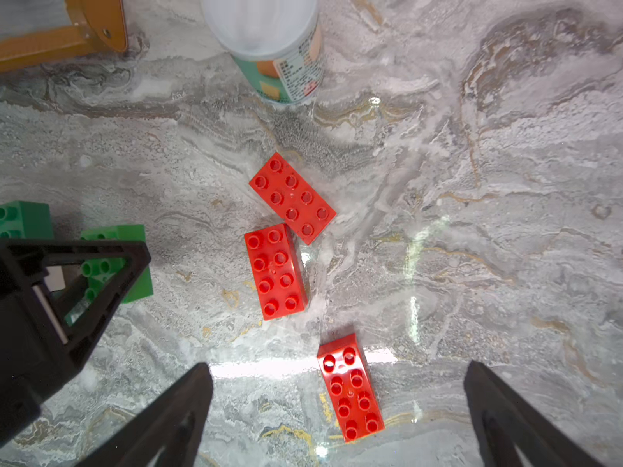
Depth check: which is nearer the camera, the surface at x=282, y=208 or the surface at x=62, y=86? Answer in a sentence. Measured from the camera, the closer of the surface at x=282, y=208 and the surface at x=62, y=86 is the surface at x=282, y=208.
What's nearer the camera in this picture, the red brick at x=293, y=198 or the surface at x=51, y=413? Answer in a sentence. Of the surface at x=51, y=413 and the red brick at x=293, y=198, the one nearer the lens is the red brick at x=293, y=198.
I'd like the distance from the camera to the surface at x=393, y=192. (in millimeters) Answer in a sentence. From where the picture was taken, the surface at x=393, y=192 is about 207mm away.
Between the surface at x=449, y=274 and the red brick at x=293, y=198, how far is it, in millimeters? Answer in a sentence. The red brick at x=293, y=198 and the surface at x=449, y=274 are 136mm apart.
